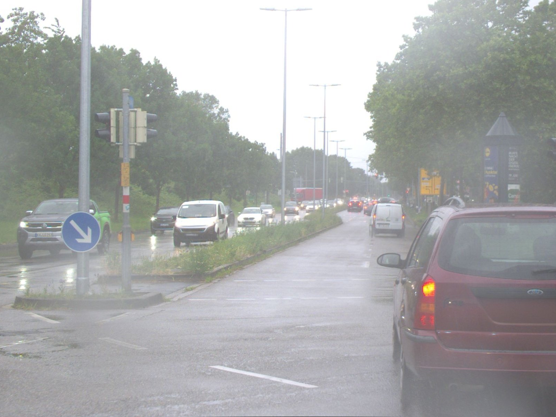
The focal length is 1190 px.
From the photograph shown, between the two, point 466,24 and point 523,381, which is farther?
point 466,24

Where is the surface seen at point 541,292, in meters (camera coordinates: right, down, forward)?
(1.60, 0.51, 7.23)

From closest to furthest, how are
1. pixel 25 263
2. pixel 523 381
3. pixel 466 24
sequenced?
pixel 523 381 < pixel 25 263 < pixel 466 24

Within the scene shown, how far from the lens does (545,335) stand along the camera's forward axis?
23.7 ft

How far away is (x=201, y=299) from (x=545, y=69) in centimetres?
3753

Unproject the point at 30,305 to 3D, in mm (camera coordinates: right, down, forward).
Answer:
(-3504, 1370, 16911)

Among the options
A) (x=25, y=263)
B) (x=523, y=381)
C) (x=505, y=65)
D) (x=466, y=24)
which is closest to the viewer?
(x=523, y=381)

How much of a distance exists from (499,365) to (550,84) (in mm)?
47463

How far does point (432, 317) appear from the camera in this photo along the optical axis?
7.36 m

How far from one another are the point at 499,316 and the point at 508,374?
1.17ft

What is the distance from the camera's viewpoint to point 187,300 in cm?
1766

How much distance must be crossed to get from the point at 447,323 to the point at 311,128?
34.6 ft

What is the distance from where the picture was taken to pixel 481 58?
54.5 m

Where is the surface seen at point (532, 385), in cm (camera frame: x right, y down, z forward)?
(153, 106, 714)

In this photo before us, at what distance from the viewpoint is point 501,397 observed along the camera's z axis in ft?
23.9

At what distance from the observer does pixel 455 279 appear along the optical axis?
7.35m

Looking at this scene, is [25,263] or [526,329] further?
[25,263]

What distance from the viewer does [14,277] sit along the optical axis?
17288mm

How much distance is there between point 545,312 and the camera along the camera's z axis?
7182 millimetres

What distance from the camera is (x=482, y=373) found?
7221 millimetres

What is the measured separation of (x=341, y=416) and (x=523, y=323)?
160 cm

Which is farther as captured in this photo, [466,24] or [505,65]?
[466,24]

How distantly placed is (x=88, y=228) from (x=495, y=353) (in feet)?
36.4
